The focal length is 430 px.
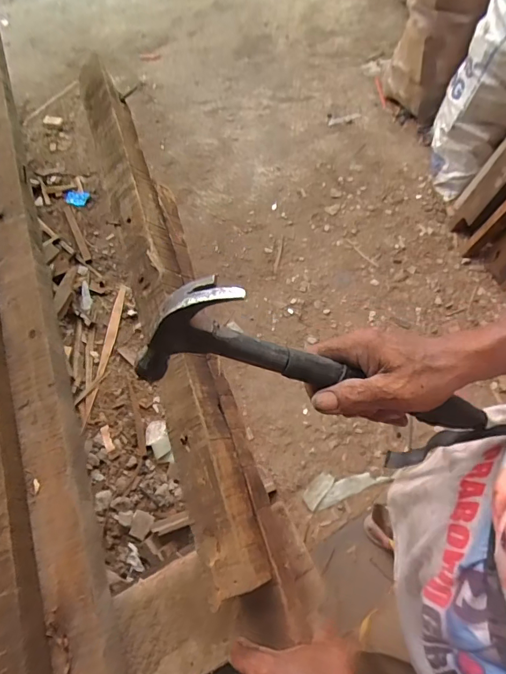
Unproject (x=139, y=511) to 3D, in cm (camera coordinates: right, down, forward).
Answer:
(-33.4, 51.4, 126.6)

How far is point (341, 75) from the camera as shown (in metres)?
1.896

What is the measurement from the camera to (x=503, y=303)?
140.4cm

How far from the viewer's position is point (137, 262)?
504mm

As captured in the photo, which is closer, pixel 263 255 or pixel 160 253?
pixel 160 253

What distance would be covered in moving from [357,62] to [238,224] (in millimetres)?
972

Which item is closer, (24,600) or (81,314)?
(24,600)

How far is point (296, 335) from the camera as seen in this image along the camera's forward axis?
147.9 centimetres

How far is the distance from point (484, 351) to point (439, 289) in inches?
47.57

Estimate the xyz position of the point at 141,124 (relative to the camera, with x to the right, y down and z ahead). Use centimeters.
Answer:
(-48.8, -93.2, 188.5)

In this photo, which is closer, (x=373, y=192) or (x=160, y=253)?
(x=160, y=253)

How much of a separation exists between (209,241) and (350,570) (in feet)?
3.865

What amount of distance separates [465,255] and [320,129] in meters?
0.821

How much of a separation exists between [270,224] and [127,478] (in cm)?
102.8

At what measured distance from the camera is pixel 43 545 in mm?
443

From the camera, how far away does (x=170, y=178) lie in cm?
179.5

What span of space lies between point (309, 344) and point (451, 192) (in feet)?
2.504

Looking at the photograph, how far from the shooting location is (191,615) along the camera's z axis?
0.437 metres

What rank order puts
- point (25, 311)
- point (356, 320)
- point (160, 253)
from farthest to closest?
point (356, 320) > point (25, 311) > point (160, 253)

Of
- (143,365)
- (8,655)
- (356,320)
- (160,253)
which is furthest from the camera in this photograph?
(356,320)

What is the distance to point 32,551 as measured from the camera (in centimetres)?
43.3

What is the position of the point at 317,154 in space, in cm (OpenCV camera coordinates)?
(26.3, -74.3, 175.0)

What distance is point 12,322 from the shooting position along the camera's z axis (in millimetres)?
553
